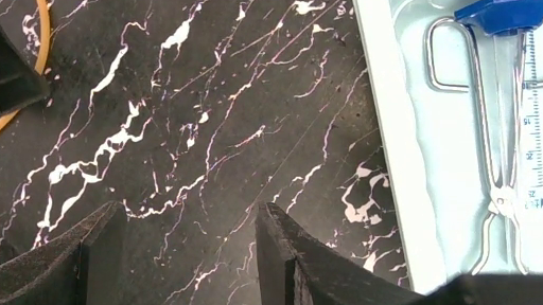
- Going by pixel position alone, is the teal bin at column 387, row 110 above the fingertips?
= yes
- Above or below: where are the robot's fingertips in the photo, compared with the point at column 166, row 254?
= above
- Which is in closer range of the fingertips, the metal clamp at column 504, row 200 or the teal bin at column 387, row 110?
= teal bin
